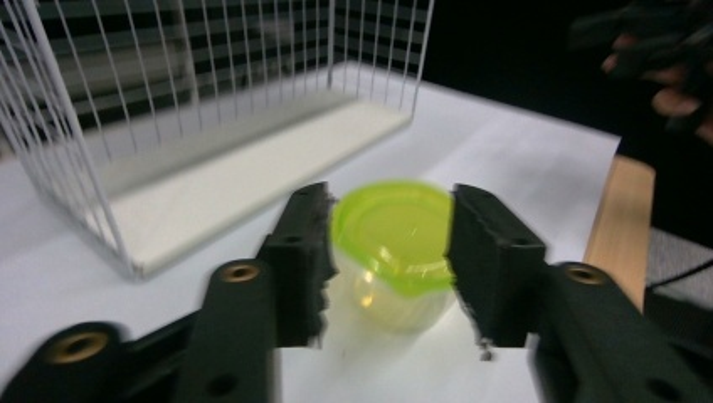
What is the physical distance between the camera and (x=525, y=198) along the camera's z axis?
390 millimetres

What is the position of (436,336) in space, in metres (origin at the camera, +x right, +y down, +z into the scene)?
(0.053, 0.089, 0.241)

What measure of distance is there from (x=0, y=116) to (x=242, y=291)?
0.340 m

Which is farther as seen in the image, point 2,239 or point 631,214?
point 631,214

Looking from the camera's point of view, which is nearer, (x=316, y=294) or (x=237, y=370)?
(x=237, y=370)

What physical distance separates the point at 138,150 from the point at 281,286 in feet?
1.195

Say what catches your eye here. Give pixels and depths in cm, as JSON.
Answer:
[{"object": "container", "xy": [396, 244], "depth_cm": 22.2}]

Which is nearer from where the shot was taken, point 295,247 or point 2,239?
point 295,247

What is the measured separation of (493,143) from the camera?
1.627ft

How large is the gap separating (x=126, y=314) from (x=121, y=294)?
19 mm

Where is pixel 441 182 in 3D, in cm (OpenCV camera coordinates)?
(9.3, -2.2, 40.2)

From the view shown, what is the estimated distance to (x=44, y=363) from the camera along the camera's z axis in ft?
0.172

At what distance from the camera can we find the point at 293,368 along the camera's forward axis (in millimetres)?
214

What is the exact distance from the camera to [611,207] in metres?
0.421

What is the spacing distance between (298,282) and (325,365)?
0.162 meters

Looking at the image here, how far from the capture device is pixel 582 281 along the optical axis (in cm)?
6.8

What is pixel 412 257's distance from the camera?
0.214m

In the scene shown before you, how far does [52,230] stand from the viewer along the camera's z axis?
0.283 m
